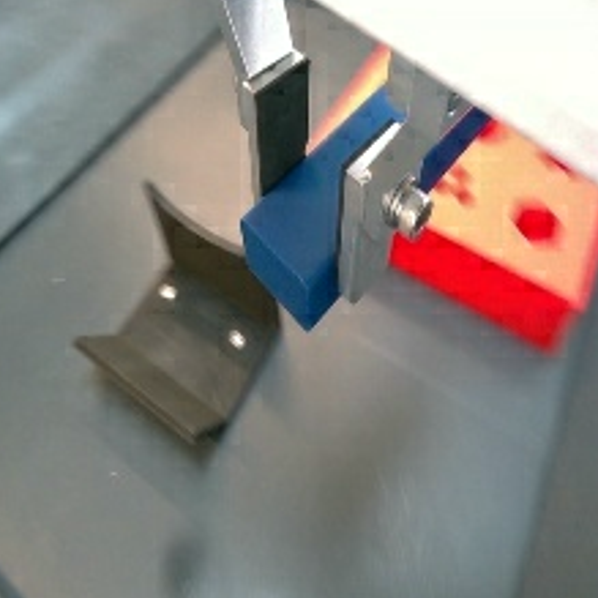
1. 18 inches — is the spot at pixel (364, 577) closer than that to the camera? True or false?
True.
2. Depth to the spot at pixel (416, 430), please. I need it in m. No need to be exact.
0.31 metres.
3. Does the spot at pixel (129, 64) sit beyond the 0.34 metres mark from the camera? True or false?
True.
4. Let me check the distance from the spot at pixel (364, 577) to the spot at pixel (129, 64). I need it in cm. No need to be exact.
49 centimetres.
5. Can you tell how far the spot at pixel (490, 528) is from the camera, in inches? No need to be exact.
11 inches.
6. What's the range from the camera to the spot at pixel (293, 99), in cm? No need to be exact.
14 centimetres.
